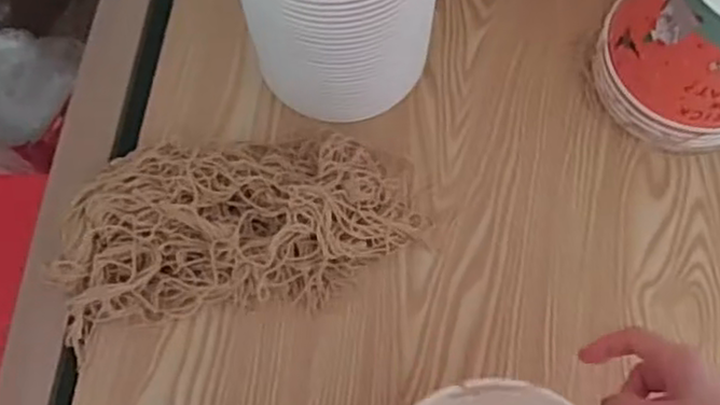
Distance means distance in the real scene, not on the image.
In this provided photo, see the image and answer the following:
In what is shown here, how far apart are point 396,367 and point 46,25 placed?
0.898 metres

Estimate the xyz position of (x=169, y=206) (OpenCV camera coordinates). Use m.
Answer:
(-0.157, 0.003, 0.608)

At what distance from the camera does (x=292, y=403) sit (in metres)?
0.619

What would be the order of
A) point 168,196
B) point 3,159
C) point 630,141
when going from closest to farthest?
point 168,196
point 630,141
point 3,159

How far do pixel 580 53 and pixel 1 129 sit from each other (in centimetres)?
70.8

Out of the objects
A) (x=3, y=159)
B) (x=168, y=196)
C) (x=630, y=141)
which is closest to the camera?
(x=168, y=196)

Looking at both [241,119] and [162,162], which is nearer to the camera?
[162,162]

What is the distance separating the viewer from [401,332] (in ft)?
2.090

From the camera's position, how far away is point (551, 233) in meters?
0.661

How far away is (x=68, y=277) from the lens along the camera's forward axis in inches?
24.14

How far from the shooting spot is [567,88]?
0.701m

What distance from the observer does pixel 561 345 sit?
0.630 m

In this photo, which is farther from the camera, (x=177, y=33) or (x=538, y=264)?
(x=177, y=33)

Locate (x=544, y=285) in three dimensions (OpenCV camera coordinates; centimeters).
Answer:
(16.2, 7.3, 64.6)

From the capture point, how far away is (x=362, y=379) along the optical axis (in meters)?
0.626

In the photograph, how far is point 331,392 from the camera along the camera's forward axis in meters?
0.622

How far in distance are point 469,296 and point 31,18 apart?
895mm

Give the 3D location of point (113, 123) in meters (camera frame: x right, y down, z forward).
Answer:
(-0.235, -0.076, 0.703)

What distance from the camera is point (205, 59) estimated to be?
2.359 feet

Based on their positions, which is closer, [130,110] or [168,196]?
[168,196]

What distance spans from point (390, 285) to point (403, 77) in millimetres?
186

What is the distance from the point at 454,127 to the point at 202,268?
267 millimetres

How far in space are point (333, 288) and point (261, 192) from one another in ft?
0.343
